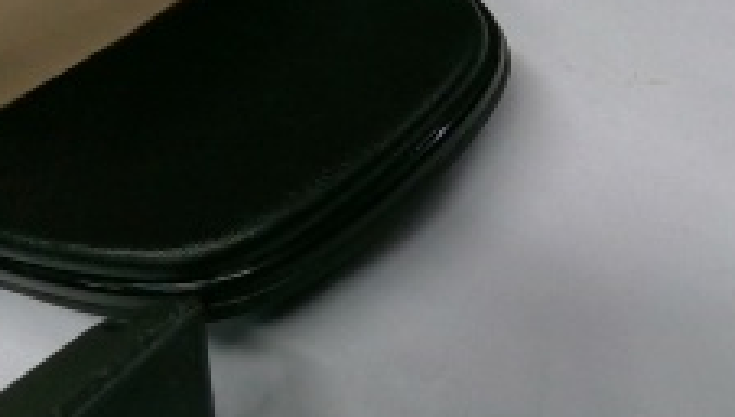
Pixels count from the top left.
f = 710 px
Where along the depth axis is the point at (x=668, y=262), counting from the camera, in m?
About 0.139 m
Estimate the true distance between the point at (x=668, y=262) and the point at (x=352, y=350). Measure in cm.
About 6.7 cm
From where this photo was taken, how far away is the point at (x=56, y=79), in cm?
About 16.3 cm
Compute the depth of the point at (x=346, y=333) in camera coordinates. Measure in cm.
About 14.0 cm
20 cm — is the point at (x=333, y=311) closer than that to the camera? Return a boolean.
True
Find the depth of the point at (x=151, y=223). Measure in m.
About 0.134 m
